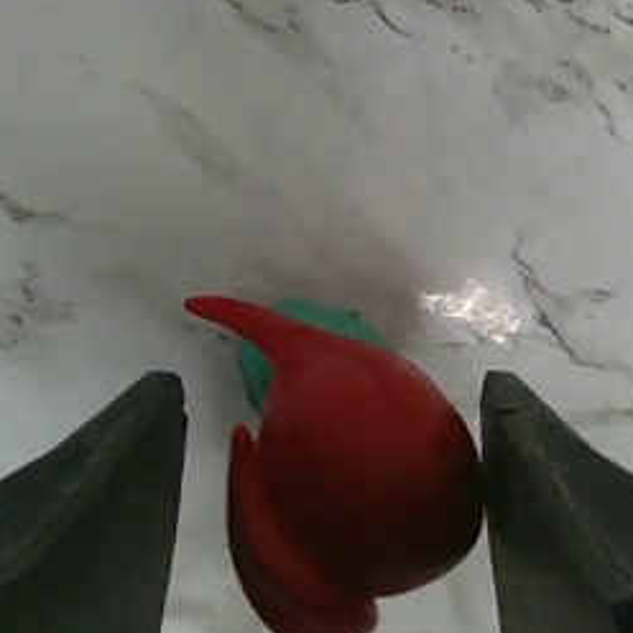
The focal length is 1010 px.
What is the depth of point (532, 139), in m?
0.158
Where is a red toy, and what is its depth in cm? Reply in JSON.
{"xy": [356, 486], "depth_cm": 12.9}
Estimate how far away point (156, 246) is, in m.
0.160
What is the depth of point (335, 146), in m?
0.156
